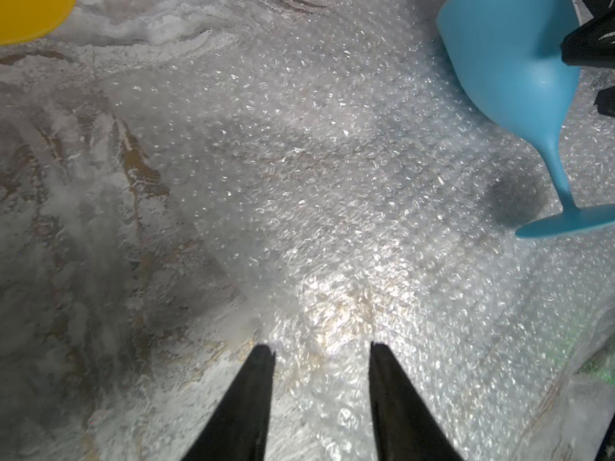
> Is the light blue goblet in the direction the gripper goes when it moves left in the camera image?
no
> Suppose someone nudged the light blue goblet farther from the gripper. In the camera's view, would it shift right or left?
right
